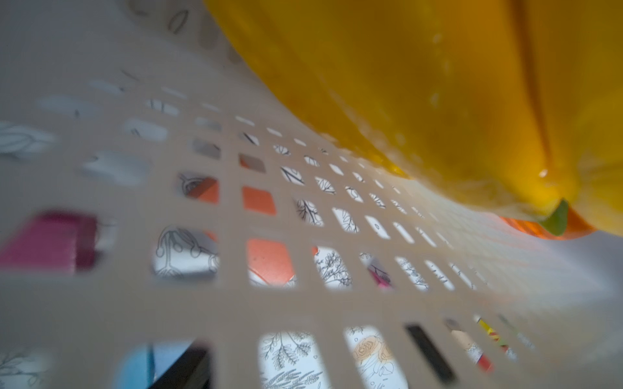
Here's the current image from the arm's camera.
How far from the camera would you say the surface at x=231, y=333 is, in centimeters? Roughly 5.0 centimeters.
How far from the camera would you say the surface at x=203, y=255 is, in centimeters? Roughly 10.4 centimeters.
How far from the camera would you say the surface at x=401, y=324 is, in centimeters? Roughly 7.7 centimeters.
How far from the camera would you say the surface at x=412, y=347 is, in centimeters? Roughly 7.2 centimeters.
